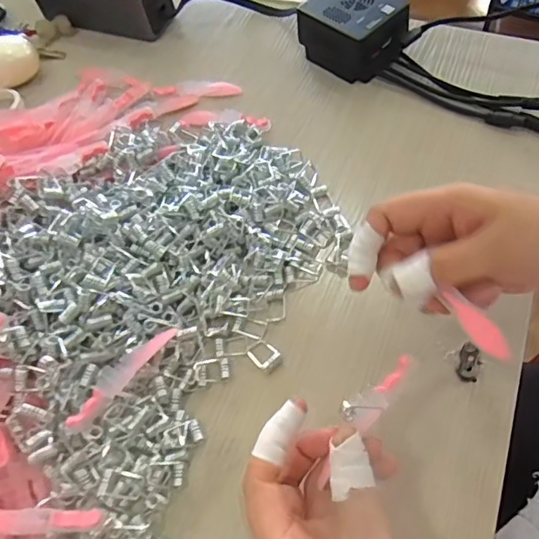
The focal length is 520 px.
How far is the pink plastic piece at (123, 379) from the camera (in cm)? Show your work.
Edge pixels: (172, 327), (72, 428)
Physical size ~ 8.6 cm
Apparent size = sqrt((172 - 72)**2 + (428 - 327)**2) = 142 px
Depth = focal length * physical size / apparent size = 520 * 8.6 / 142 = 31.5 cm
